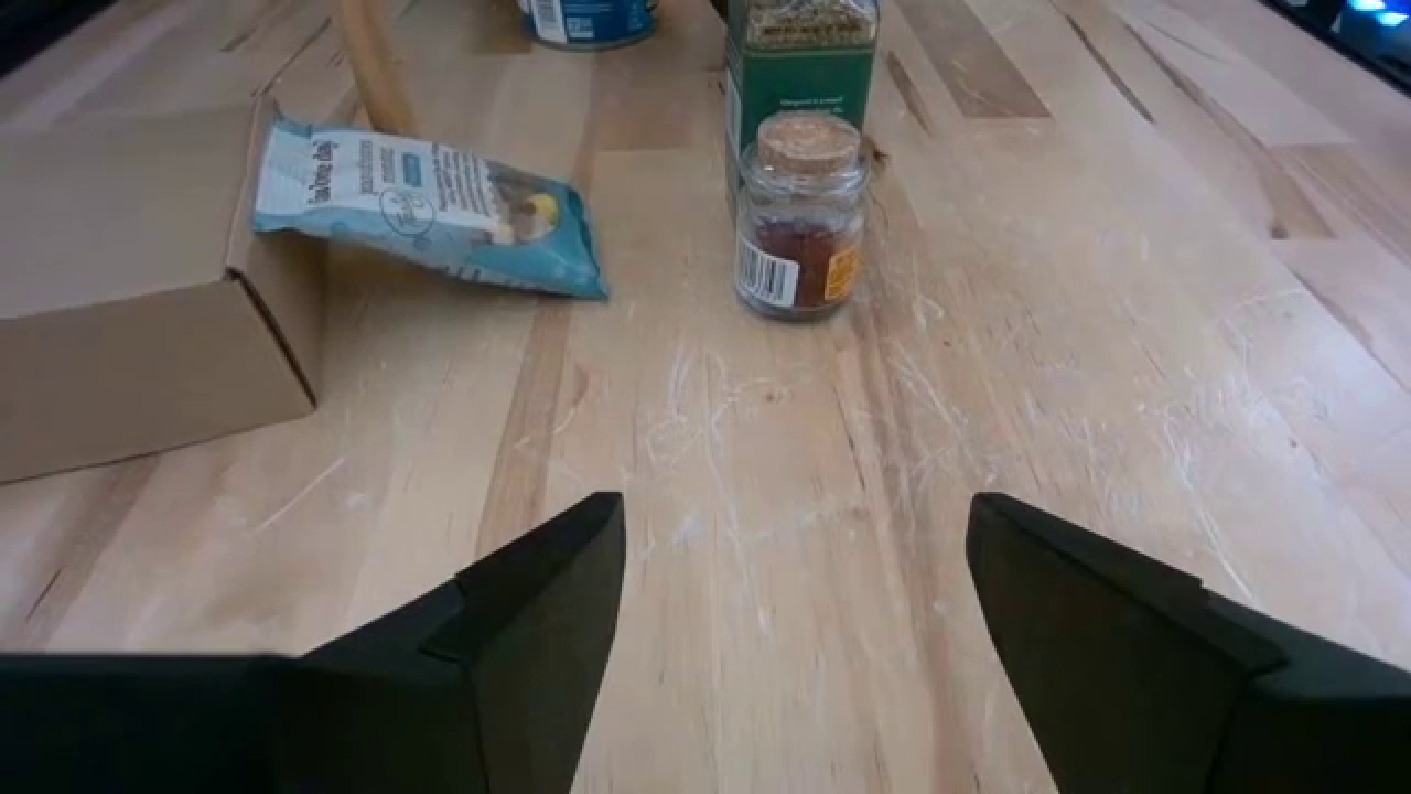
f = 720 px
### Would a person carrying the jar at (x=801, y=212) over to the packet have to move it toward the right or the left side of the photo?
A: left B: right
A: left

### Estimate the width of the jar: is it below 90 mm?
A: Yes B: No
A: Yes

